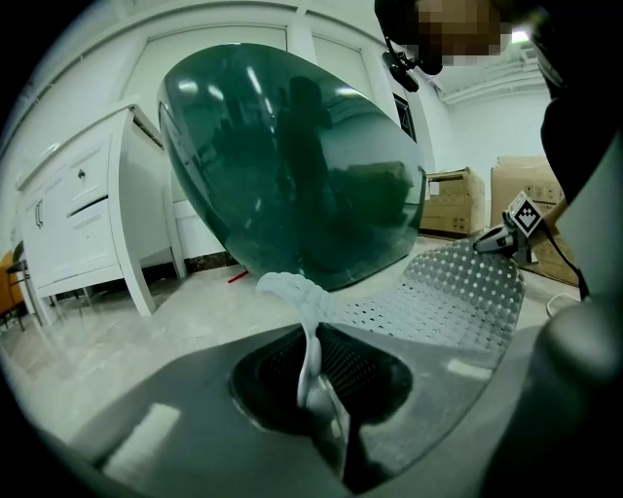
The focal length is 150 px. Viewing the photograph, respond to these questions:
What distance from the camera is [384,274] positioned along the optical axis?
51.2 cm

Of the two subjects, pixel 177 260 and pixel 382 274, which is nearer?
pixel 382 274

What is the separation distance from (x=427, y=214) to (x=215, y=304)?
1.47 meters

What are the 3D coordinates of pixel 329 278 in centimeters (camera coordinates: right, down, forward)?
(4.6, 8.5, 41.1)

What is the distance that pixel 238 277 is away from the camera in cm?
59.9

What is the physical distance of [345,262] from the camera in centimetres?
40.6

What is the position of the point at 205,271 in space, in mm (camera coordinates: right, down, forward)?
(-598, 129, 710)

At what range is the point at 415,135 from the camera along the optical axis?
1474mm

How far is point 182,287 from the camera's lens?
20.74 inches

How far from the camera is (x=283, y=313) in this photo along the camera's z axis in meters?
0.36

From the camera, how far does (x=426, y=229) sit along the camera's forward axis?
1055mm

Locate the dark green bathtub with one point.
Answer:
(292, 165)

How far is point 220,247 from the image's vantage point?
73.7 centimetres

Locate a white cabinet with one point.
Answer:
(89, 213)

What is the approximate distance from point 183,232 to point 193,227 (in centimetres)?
7.5

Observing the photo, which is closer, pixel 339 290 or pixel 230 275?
pixel 339 290

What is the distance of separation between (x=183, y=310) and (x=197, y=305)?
48mm

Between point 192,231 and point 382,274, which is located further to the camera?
point 192,231

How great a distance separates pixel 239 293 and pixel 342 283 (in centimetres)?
35.3
